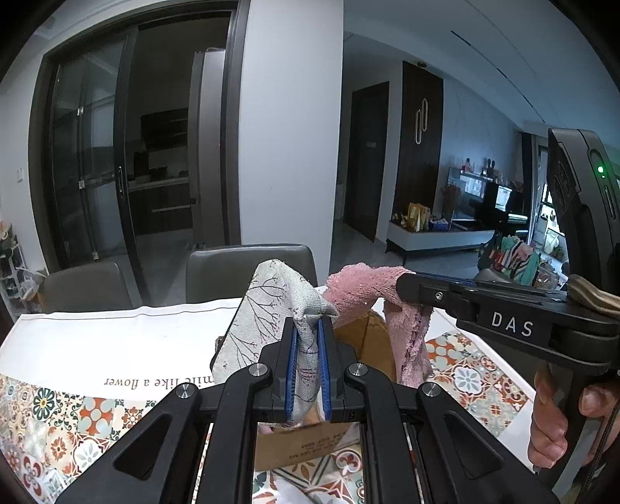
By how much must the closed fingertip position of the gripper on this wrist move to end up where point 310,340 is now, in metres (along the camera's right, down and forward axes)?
(0.002, 0.007, -0.007)

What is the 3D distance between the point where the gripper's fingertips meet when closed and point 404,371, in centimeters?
10.1

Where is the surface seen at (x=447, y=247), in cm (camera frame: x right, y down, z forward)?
(170.5, -20.2, 254.2)

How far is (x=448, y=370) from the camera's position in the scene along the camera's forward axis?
402 mm

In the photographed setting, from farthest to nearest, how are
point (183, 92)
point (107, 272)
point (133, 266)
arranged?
1. point (183, 92)
2. point (133, 266)
3. point (107, 272)

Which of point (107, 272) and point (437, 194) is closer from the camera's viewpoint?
point (107, 272)

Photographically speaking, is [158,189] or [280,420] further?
[158,189]

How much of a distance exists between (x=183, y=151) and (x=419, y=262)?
3.469 meters

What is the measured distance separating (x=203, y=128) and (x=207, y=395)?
5.034 feet

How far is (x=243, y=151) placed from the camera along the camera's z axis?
1169 mm

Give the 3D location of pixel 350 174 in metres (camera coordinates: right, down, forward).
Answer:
(0.663, -1.355, 3.411)

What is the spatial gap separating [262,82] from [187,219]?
2438 millimetres

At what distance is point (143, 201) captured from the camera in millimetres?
2644

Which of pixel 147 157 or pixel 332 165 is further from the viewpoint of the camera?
pixel 147 157

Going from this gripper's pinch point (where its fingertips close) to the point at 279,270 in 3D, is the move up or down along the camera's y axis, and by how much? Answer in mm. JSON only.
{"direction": "up", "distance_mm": 30}

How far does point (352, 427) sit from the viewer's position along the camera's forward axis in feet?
0.732

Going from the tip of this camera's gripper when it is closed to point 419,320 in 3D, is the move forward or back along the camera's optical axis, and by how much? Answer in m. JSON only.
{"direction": "forward", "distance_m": 0.035}

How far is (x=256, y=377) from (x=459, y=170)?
3.414 meters

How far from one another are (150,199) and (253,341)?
3.430 metres

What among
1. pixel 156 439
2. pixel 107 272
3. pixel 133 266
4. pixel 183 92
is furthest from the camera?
pixel 183 92

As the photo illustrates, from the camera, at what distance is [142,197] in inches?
102.95

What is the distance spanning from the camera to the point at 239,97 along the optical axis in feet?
3.356

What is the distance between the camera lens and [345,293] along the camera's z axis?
0.198m

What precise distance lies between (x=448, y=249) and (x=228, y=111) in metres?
2.758

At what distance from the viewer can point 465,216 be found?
294.0cm

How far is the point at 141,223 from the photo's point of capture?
2748 millimetres

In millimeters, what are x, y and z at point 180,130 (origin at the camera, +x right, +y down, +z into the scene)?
(-1756, -1850, 2591)
